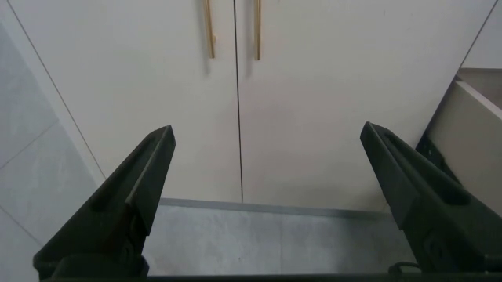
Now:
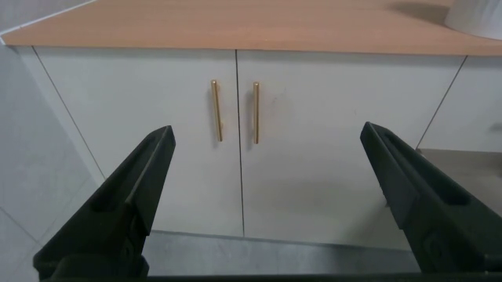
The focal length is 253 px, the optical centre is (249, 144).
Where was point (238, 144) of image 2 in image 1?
[234, 68]
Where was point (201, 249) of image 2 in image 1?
[194, 221]
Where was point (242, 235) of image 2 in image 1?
[241, 201]
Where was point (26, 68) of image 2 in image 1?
out of view
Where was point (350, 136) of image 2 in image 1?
[373, 52]
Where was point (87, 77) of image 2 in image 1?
out of view
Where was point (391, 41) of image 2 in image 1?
out of view
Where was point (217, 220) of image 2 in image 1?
[211, 181]
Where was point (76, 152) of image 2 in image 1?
[40, 89]
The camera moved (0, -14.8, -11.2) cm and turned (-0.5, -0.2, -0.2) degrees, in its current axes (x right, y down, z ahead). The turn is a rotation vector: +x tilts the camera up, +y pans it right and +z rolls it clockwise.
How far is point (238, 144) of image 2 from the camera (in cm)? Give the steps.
In image 1: (234, 68)
Lens distortion: small
With the camera's turn undone = (234, 68) rotated by (0.5, 0.2, 0.2) degrees = (235, 66)
Shift in y = 66 - 144 = -78 px
Pixels from centre = 66 - 144 = -78 px
Depth = (focal length · move down - pixels from centre · move ahead) / shift = (253 · (-14.8) - (-78) · (-11.2)) / (-78) = (-3744.4 - 873.6) / (-78) = -4618 / (-78) = 59.2 cm
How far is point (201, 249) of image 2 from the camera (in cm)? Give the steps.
In image 1: (194, 221)
Lens distortion: small
With the camera's turn undone = (194, 221) rotated by (0.5, 0.2, 0.2) degrees = (195, 218)
Shift in y = 218 - 249 = -31 px
Pixels from centre = 218 - 144 = 74 px
Depth = (focal length · move down - pixels from centre · move ahead) / shift = (253 · (-14.8) - 74 · (-11.2)) / (-31) = (-3744.4 - (-828.8)) / (-31) = -2915.6 / (-31) = 94.1 cm
